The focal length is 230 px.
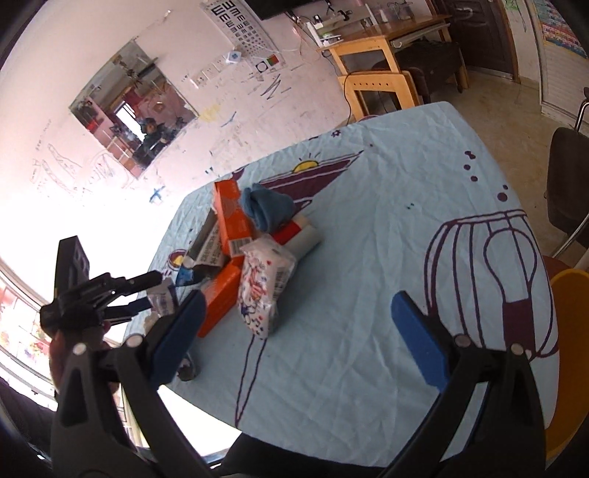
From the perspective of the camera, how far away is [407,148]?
0.227m

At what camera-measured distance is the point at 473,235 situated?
13.7cm

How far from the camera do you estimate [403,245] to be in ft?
0.548

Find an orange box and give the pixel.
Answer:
(231, 213)

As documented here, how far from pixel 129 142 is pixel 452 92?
256.6 cm

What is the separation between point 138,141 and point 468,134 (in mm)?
1569

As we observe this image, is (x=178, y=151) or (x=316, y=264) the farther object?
(x=178, y=151)

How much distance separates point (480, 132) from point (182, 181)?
2.038 metres

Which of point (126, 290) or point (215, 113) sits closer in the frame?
point (126, 290)

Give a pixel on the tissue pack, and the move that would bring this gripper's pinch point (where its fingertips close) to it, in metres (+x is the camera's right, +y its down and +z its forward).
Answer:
(263, 283), offset (-0.026, 0.000, 0.029)

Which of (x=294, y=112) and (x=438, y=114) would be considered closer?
(x=438, y=114)

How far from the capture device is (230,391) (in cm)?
15.8

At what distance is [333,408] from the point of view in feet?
0.384

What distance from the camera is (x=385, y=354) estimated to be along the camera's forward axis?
126mm

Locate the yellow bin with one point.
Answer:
(568,353)

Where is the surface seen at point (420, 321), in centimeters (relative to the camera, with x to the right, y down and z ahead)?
(5.0, 3.7, 7.8)

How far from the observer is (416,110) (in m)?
0.260

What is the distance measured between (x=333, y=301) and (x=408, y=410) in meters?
0.102

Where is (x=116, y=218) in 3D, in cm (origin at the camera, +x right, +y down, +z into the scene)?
(-125.3, -9.6, 119.6)

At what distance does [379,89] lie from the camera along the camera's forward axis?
4.137 ft
